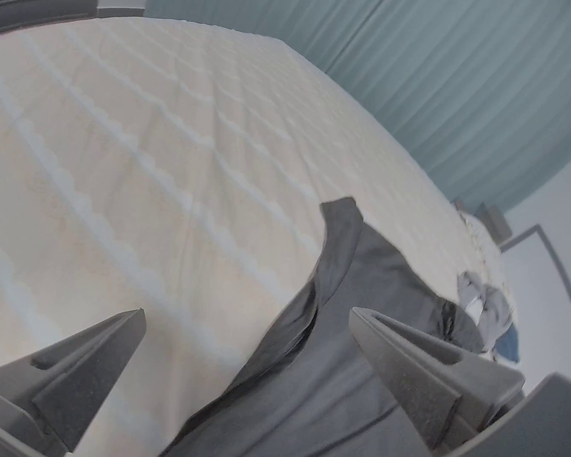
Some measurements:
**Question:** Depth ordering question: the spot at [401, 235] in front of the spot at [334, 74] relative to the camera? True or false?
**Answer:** true

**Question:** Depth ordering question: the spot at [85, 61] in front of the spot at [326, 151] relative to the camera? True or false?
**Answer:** true

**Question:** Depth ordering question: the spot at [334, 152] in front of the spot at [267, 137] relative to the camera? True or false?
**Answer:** false

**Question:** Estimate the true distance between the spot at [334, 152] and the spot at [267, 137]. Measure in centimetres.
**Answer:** 17.8

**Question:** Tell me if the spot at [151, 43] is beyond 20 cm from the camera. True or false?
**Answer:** true

